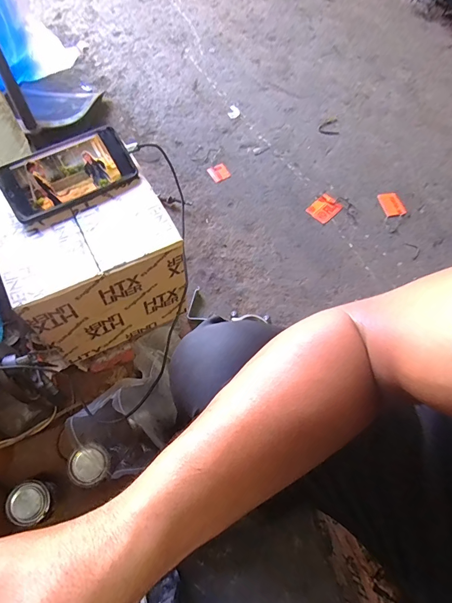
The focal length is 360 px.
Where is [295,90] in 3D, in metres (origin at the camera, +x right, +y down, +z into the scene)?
(0.214, -0.649, 1.222)

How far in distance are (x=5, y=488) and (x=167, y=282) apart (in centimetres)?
48.3

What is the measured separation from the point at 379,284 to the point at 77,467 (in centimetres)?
75.9

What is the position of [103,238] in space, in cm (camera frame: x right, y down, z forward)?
(-15.8, -7.8, 46.7)

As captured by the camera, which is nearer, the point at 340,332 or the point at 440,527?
the point at 340,332

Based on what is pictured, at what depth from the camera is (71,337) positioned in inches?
20.17

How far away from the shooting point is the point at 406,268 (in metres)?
0.92

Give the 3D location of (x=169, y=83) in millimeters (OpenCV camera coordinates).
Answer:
(-179, -665, 1194)

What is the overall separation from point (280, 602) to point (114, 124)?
1226 mm

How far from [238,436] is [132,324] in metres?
0.41

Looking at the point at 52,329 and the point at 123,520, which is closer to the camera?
the point at 123,520

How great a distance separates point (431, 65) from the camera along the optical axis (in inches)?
51.28

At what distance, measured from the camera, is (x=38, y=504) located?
544mm

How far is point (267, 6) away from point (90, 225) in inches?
54.34

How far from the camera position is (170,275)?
20.27 inches

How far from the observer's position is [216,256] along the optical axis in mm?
905

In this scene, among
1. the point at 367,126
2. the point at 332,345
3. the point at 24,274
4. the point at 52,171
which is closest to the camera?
the point at 332,345

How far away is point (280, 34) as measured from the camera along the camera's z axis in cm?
135.3

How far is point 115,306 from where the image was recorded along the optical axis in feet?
1.67

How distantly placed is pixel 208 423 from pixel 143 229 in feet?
1.09

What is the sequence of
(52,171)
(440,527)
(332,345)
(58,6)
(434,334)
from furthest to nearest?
(58,6), (52,171), (440,527), (332,345), (434,334)

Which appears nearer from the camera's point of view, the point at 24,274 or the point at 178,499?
the point at 178,499

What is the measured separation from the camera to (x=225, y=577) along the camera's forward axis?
1.901 ft
